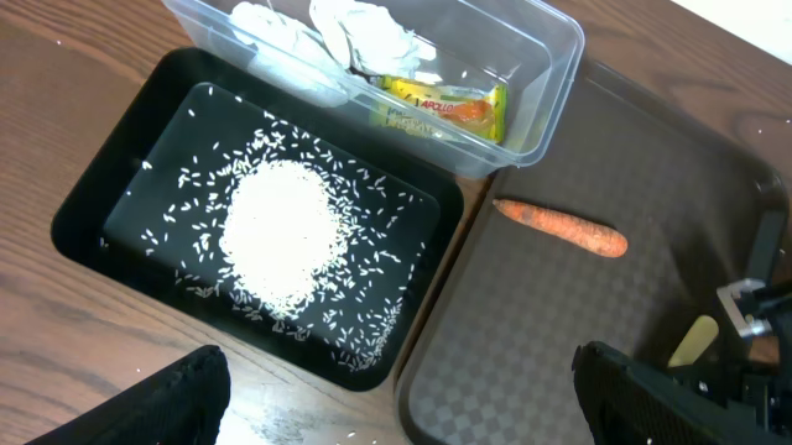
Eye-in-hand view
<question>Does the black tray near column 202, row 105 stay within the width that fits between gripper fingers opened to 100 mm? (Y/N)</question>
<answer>N</answer>
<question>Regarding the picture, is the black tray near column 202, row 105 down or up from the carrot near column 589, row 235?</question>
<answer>up</answer>
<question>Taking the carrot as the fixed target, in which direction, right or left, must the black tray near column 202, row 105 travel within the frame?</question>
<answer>right</answer>
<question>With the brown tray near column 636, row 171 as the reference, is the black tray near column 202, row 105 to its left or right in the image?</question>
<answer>left</answer>
